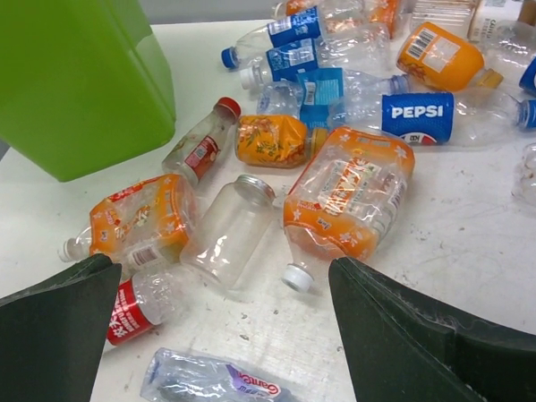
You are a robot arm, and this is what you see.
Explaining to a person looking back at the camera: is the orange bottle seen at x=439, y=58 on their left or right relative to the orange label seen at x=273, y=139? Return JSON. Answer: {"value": "left"}
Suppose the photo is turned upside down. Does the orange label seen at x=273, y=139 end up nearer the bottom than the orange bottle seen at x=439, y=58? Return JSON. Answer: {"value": "no"}
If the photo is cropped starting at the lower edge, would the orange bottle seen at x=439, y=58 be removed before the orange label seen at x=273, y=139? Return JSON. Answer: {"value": "no"}
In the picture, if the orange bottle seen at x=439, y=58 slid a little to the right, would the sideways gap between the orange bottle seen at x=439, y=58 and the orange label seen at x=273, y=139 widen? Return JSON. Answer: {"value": "yes"}
